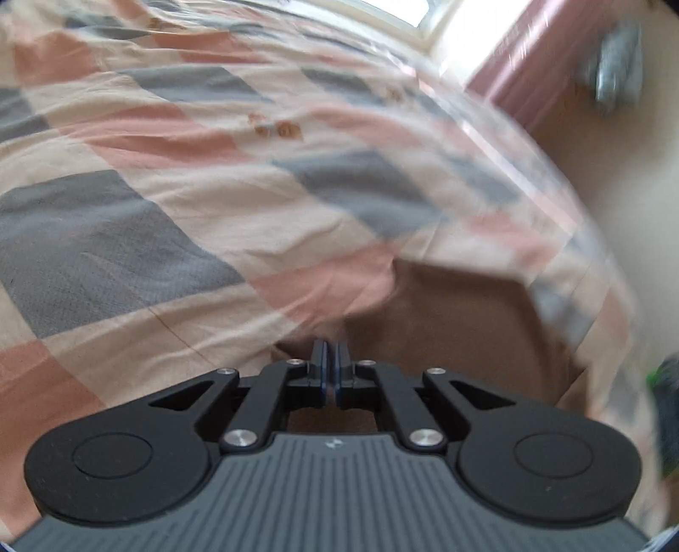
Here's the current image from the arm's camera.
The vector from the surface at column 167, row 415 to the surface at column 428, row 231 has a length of 32.1 centimeters.
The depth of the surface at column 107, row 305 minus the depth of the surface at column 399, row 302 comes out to -9.3 centimeters.
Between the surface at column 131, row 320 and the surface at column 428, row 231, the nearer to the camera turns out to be the surface at column 131, row 320.
